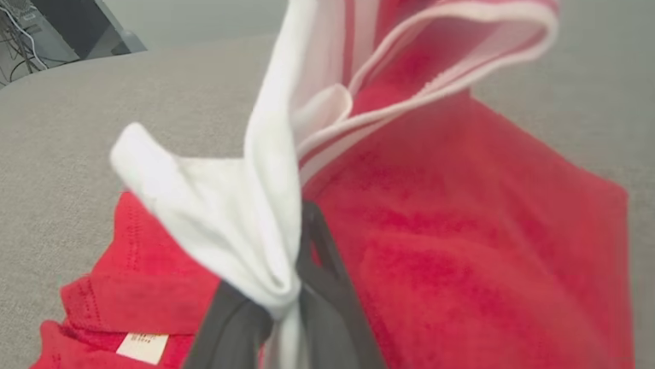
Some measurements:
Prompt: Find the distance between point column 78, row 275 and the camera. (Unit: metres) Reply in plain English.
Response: Measured from the camera, point column 78, row 275 is 0.263 m away.

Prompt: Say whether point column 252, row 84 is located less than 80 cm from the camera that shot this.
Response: yes

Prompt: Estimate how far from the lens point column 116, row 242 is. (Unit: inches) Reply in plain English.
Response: The estimated depth of point column 116, row 242 from the camera is 9.4 in.

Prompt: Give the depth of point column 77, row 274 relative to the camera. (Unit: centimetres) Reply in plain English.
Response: From the lens, point column 77, row 274 is about 26.3 cm away.

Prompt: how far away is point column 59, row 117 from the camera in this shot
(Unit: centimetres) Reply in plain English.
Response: From the lens, point column 59, row 117 is about 42.0 cm away.

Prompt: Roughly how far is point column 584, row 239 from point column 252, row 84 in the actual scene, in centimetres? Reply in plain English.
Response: In the real scene, point column 584, row 239 and point column 252, row 84 are separated by 24.8 cm, point to point.

